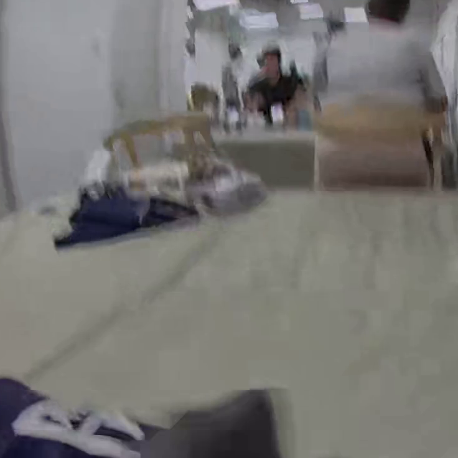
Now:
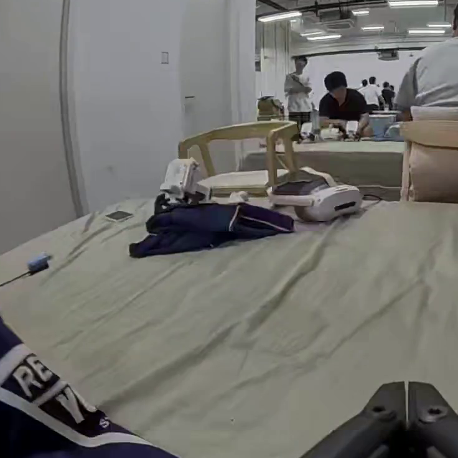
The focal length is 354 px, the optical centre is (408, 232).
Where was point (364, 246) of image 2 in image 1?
[255, 231]
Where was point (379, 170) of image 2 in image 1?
[299, 157]
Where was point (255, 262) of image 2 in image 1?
[158, 250]
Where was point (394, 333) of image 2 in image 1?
[259, 308]
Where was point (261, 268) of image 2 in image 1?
[165, 254]
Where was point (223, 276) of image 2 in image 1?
[129, 263]
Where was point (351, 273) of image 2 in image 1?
[238, 256]
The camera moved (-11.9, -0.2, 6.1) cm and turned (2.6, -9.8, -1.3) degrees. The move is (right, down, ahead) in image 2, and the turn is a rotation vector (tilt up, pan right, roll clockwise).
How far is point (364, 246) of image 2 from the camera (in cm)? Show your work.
Same point in image 1: (255, 231)
Lens distortion: too large to triangulate
Estimated depth: about 73.7 cm
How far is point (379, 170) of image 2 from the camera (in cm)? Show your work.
Same point in image 1: (299, 157)
Lens distortion: too large to triangulate
Estimated depth: about 214.3 cm
